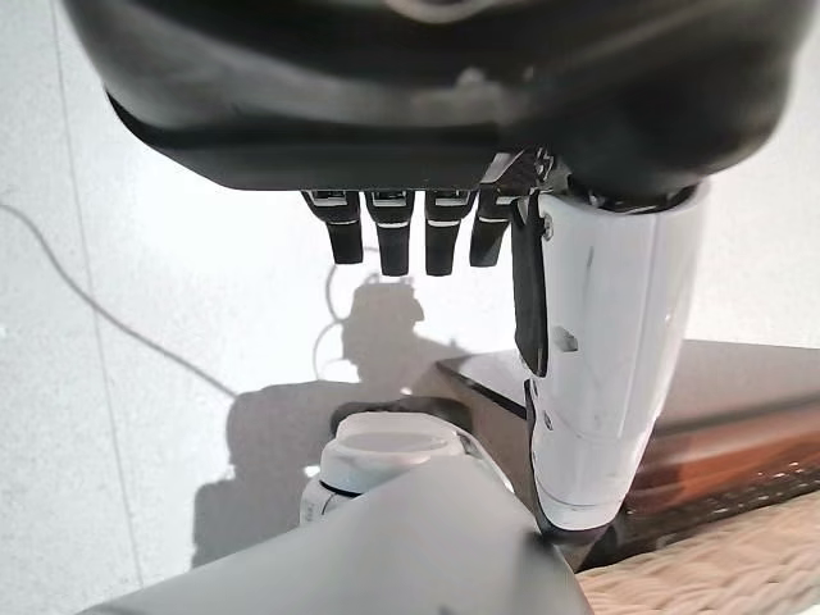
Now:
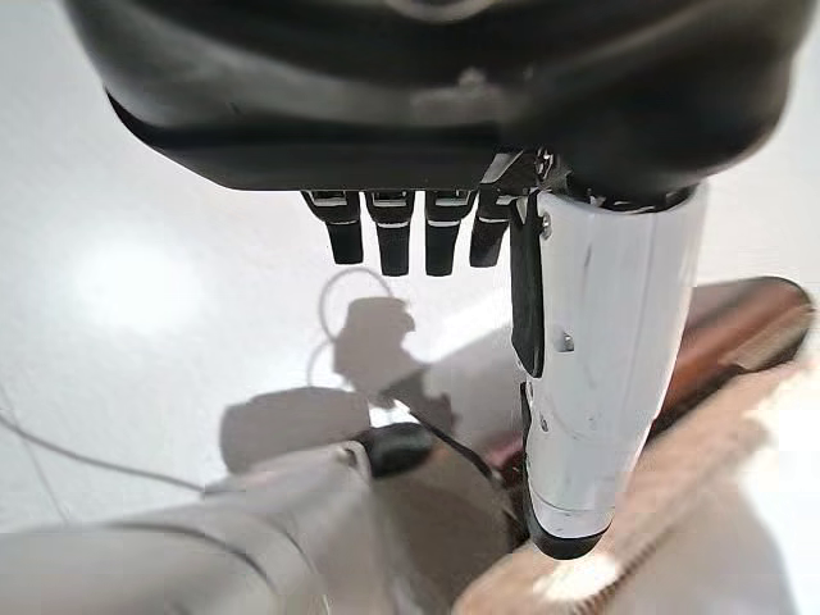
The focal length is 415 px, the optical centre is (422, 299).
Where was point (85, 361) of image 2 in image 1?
[156, 233]
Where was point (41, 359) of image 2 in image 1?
[116, 218]
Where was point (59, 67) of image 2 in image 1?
out of view
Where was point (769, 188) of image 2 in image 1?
out of view
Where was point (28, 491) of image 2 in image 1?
[68, 340]
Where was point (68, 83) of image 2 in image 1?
out of view
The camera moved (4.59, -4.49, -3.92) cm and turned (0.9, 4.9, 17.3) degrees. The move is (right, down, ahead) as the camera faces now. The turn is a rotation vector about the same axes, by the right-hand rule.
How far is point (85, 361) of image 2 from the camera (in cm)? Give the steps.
In image 1: (156, 233)
Lens distortion: small
Corrected for the turn = (156, 233) rotated by (-0.9, -4.9, -17.3) degrees = (96, 328)
Parallax in y = 328 - 361 = -33 px
Pixels from centre = 328 - 299 = 29 px
Depth = (focal length × move down - pixels from centre × move ahead) / parallax = (415 × (-4.49) - 29 × (-3.92)) / (-33) = (-1863.35 - (-113.68)) / (-33) = -1749.67 / (-33) = 53.0 cm
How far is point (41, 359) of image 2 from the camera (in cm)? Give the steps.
In image 1: (116, 218)
Lens distortion: small
Corrected for the turn = (116, 218) rotated by (-0.9, -4.9, -17.3) degrees = (48, 326)
Parallax in y = 326 - 359 = -33 px
Pixels from centre = 326 - 299 = 27 px
Depth = (focal length × move down - pixels from centre × move ahead) / parallax = (415 × (-4.49) - 27 × (-3.92)) / (-33) = (-1863.35 - (-105.84)) / (-33) = -1757.51 / (-33) = 53.3 cm
